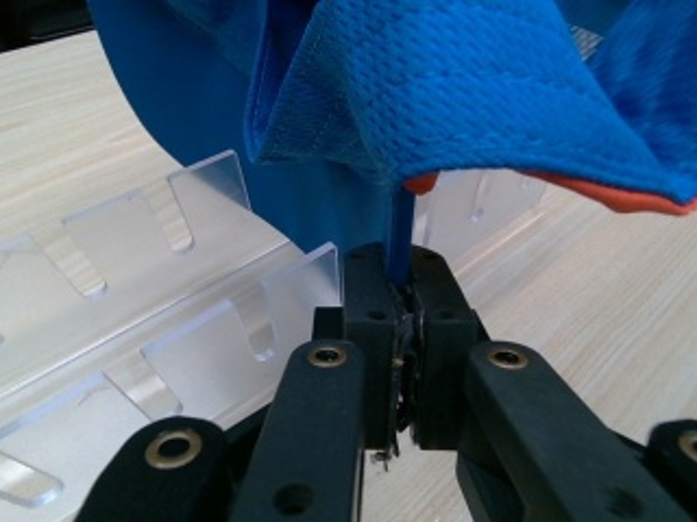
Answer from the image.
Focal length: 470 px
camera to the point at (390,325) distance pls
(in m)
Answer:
About 0.082 m
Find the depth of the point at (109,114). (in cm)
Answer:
About 32.6 cm
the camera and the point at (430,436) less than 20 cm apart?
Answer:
Yes
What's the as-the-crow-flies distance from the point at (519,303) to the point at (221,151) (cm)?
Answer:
About 15.5 cm
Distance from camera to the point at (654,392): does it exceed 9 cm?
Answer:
Yes
